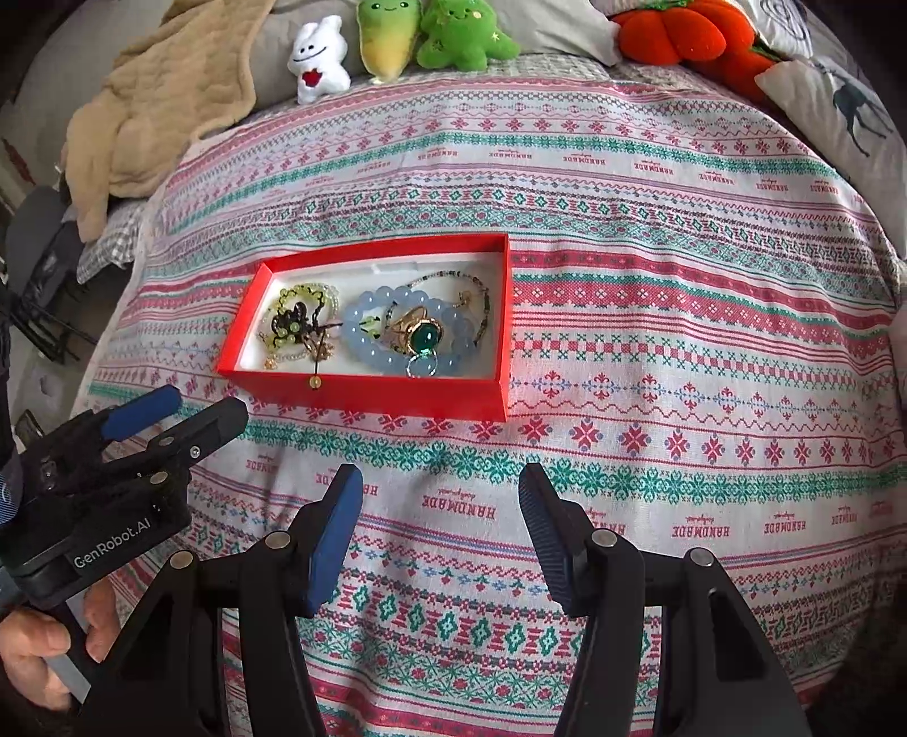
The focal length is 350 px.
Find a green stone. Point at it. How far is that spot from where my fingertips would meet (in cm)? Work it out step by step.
Where the fingertips would meet: pixel (446, 478), depth: about 12.9 cm
Green stone: pixel (426, 336), depth: about 18.2 cm
Ahead = object depth - fingertip depth = 18.2 - 12.9 = 5.3 cm
Right of the fingertips: about -1.0 cm
Down from the fingertips: about -6.1 cm
Straight-line distance = sqrt(ahead^2 + right^2 + down^2) = sqrt(5.3^2 + (-1.0)^2 + (-6.1)^2) = 8.1 cm
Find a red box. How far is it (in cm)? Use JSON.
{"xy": [452, 397], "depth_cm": 17.5}
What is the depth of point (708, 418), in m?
0.165
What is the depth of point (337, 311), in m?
0.217
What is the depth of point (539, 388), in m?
0.204
